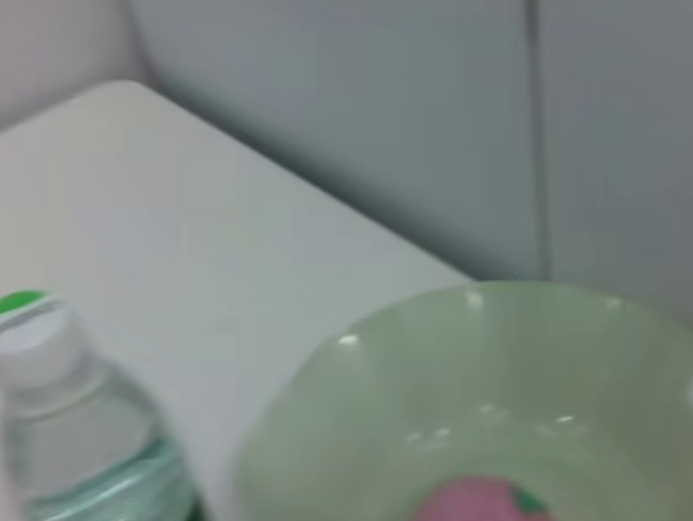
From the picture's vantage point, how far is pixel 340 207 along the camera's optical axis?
25.83 inches

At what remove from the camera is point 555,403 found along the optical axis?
48.4 centimetres

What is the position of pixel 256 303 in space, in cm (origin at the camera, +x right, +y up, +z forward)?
(-5.1, -2.5, 59.7)

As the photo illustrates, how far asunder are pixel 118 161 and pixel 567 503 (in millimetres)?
420

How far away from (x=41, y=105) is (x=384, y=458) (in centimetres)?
46.4

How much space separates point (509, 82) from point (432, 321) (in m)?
0.121

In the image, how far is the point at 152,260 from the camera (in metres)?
0.643

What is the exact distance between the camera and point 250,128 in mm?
755

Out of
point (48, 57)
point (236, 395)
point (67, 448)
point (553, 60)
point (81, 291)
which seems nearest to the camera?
point (67, 448)

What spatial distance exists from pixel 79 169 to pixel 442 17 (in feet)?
1.075

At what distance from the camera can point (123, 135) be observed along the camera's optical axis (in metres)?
0.762

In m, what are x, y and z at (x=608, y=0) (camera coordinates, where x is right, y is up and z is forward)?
(0.107, 0.106, 0.421)

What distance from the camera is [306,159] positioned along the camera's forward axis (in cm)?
71.3

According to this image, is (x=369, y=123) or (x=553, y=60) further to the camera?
(x=369, y=123)

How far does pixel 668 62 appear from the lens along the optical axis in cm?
41.2

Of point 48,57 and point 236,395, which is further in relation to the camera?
point 48,57

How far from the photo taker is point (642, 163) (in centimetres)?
45.1

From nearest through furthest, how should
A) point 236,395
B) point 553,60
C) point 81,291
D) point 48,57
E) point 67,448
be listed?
point 67,448 → point 553,60 → point 236,395 → point 81,291 → point 48,57

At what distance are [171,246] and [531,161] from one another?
24.7cm

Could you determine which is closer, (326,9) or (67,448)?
(67,448)

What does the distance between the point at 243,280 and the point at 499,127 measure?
7.30 inches

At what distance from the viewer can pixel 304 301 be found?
0.592m

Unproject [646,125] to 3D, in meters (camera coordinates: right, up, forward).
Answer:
(0.128, 0.058, 0.439)
